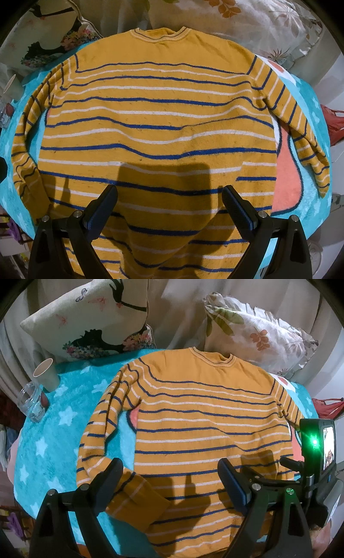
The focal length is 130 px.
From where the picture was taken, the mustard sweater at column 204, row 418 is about 9.9 inches away.
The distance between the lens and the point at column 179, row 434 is 9.2 inches.
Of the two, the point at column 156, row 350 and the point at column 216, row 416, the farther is the point at column 156, row 350.
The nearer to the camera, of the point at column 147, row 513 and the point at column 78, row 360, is the point at column 147, row 513.
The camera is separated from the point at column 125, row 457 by 8.6 inches.
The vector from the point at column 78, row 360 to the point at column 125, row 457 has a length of 13.8 inches.
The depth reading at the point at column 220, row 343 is 12.7 inches.
